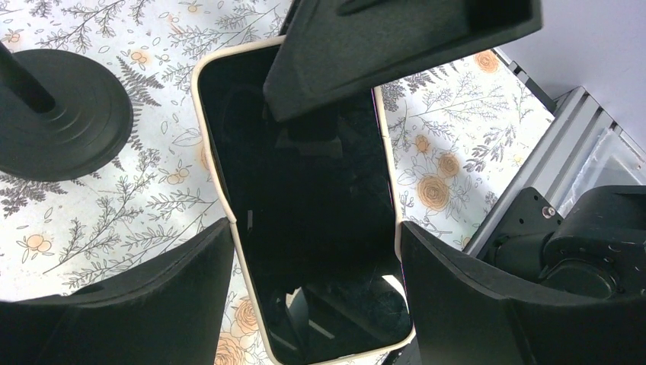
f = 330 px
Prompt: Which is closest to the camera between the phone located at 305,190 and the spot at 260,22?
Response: phone located at 305,190

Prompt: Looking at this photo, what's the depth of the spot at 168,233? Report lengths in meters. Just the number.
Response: 0.270

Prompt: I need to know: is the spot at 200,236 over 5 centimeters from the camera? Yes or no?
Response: Yes

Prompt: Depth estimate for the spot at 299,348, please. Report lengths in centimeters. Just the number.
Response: 15.1

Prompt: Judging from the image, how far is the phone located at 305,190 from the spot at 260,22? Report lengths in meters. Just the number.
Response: 0.283

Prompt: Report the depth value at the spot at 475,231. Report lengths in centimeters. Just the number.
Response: 35.7

